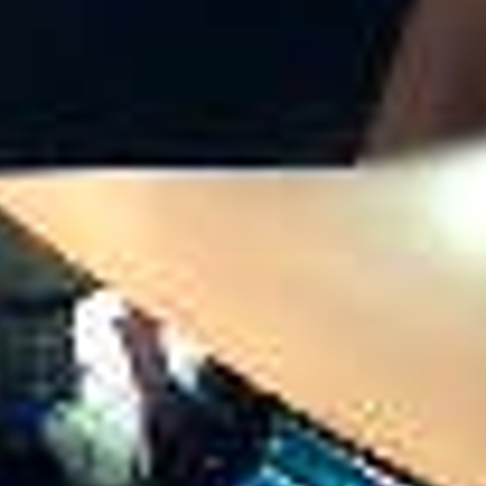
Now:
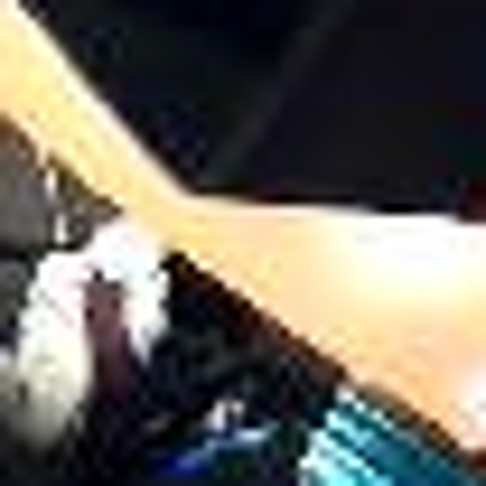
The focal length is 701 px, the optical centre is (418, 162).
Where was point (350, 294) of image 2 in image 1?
[246, 291]
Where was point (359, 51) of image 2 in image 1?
out of view
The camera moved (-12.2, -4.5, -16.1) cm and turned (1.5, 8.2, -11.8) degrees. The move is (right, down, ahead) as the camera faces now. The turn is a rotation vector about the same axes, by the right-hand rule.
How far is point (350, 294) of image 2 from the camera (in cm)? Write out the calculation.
Same point in image 1: (246, 291)
Lens distortion: small
With the camera's turn undone = (246, 291) rotated by (-1.5, -8.2, 11.8) degrees = (108, 266)
Disparity in x = 108 − 350 = -242 px
Pixels from centre = 108 − 418 = -310 px
Depth = (focal length × move right − pixels from centre × move ahead) ÷ disparity = (701 × (-12.2) − (-310) × (-16.1)) ÷ (-242) = (-8552.2 − 4991) ÷ (-242) = -13543.2 ÷ (-242) = 56.0 cm
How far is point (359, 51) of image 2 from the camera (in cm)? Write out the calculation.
Same point in image 1: out of view, so can't triangulate
Depth ≈ 27.5 cm
